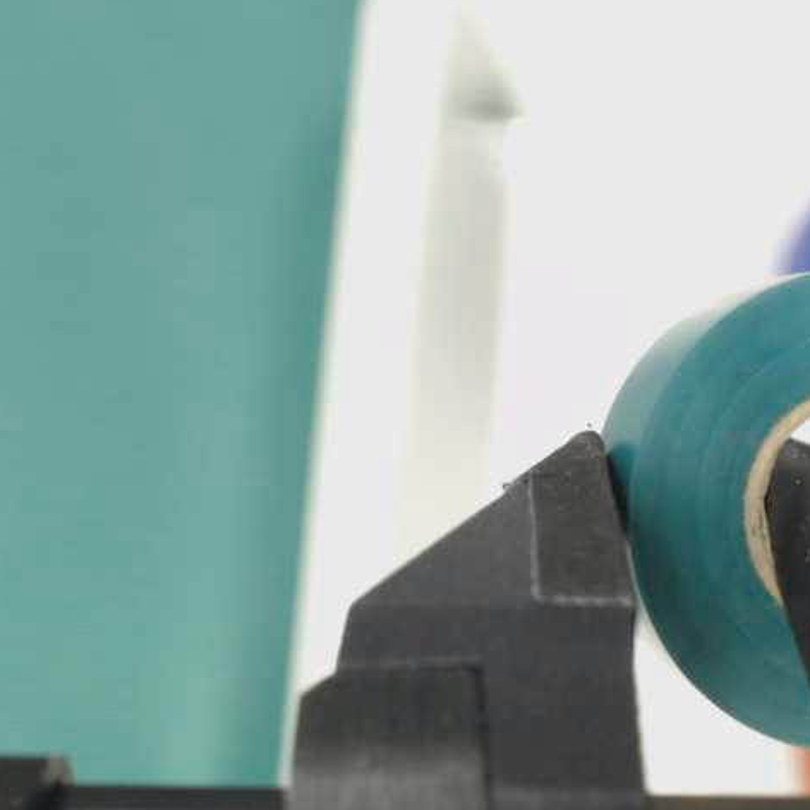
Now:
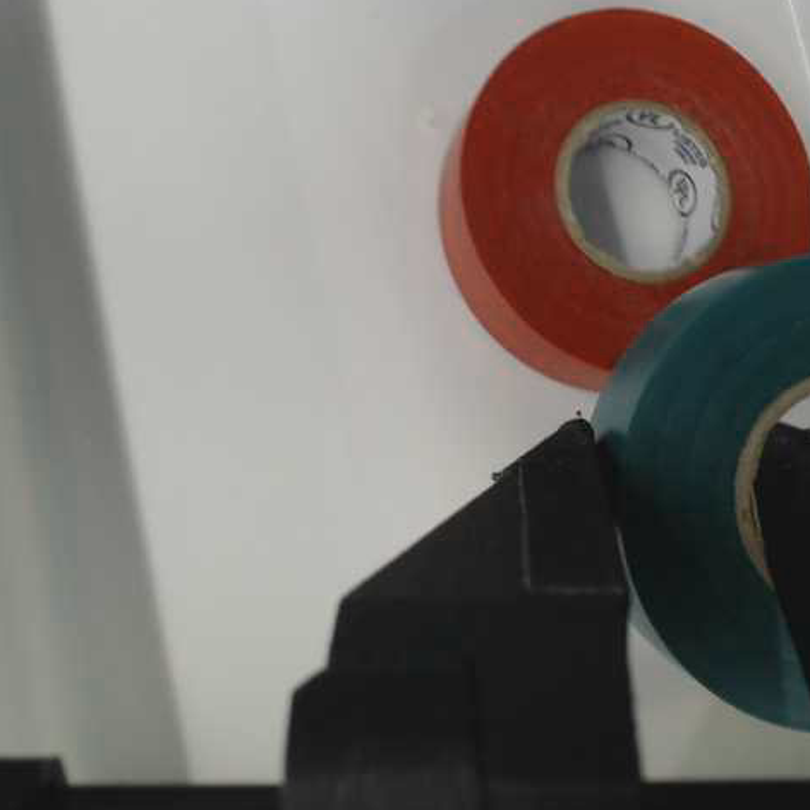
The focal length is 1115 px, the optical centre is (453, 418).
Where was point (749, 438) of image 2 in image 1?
moved
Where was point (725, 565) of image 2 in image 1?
moved
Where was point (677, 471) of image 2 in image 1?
moved
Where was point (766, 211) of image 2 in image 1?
out of view
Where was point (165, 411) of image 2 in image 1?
out of view
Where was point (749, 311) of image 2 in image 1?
moved
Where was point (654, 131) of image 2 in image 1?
out of view
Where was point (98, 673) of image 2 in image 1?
out of view
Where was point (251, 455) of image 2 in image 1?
out of view
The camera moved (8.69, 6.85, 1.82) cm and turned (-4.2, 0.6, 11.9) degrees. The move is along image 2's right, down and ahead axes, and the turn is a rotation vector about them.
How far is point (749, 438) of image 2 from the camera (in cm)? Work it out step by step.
Same point in image 1: it moved, so can't triangulate
Depth ≈ 15.1 cm
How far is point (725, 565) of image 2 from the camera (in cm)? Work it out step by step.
Same point in image 1: it moved, so can't triangulate
Depth ≈ 15.1 cm
